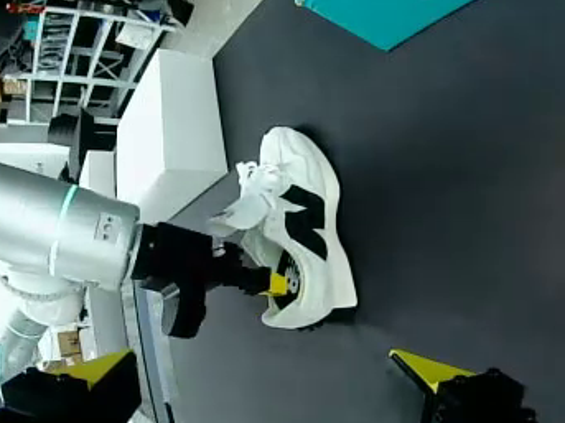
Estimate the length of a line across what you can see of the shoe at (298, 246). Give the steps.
Physical span ≈ 22.8 cm
Endpoints: (252, 163), (333, 308)
Apparent span = √((333 − 252)² + (308 − 163)²) = 166 px
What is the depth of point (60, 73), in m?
3.234
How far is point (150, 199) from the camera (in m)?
0.766
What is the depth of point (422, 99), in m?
0.354
